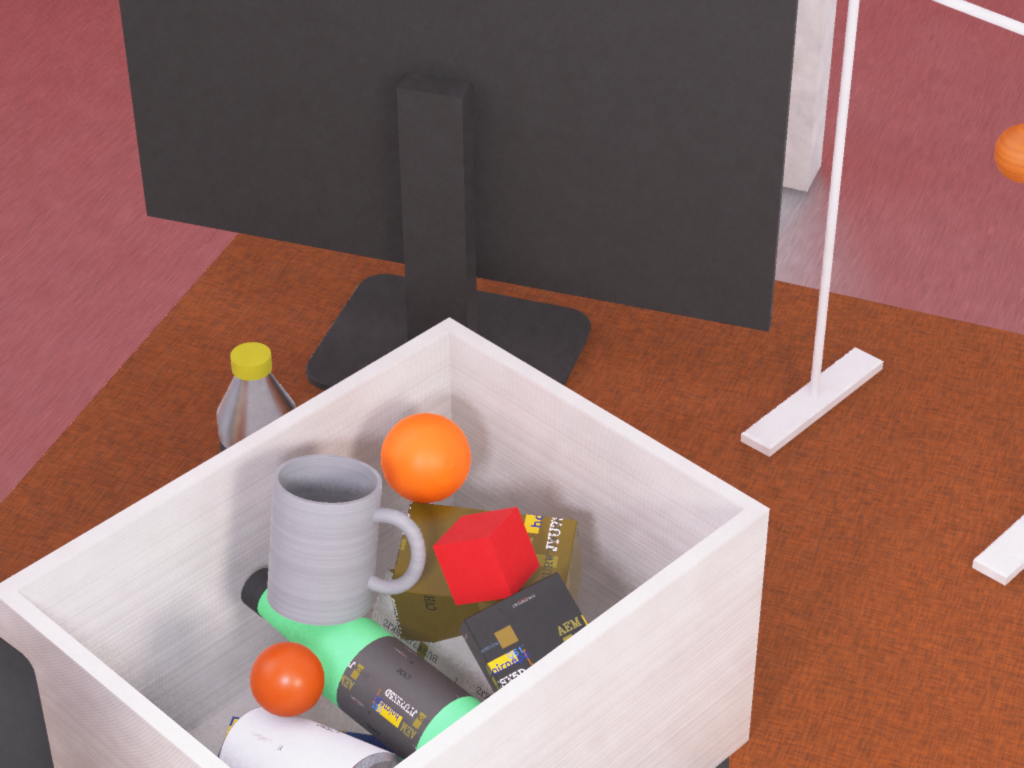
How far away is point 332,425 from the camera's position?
1.53 meters

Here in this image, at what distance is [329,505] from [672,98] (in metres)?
0.47

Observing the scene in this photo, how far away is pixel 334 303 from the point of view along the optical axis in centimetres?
198.0

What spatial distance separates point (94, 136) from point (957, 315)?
1.40 meters

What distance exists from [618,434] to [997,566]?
0.38 metres

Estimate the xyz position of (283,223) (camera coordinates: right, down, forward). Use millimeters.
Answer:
(-197, -138, 1888)

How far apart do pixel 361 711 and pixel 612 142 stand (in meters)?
0.54

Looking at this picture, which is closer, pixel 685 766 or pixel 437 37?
pixel 685 766

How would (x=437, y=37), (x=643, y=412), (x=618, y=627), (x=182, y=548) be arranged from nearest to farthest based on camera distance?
(x=618, y=627), (x=182, y=548), (x=437, y=37), (x=643, y=412)

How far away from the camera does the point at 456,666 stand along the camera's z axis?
152.4cm

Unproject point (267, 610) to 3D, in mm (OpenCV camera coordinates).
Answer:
(-167, 155, 1497)

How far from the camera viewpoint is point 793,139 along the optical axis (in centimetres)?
332.8

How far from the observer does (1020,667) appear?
5.303 ft

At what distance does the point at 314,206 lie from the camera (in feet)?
6.12

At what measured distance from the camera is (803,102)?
3.28 meters

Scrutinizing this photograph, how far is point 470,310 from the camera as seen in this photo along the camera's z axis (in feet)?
6.09

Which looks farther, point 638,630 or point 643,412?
point 643,412
